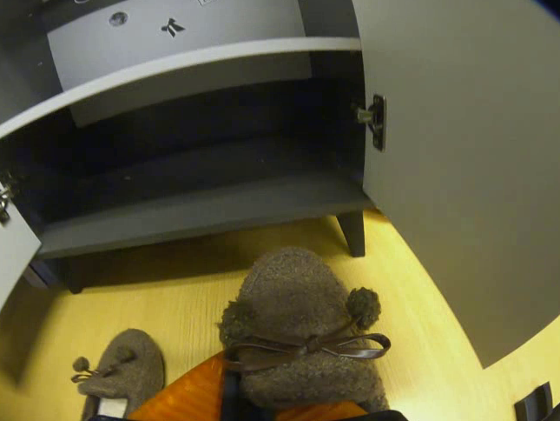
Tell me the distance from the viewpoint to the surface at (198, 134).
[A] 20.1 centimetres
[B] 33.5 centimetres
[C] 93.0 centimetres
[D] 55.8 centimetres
[D]
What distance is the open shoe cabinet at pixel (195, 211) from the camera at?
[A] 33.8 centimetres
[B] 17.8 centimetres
[A]
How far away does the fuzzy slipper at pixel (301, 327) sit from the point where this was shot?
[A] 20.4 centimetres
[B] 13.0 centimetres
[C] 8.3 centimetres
[B]
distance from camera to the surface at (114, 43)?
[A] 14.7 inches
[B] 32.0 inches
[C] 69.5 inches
[A]
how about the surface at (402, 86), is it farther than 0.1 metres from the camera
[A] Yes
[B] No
[A]
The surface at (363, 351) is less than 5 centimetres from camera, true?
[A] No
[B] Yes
[A]
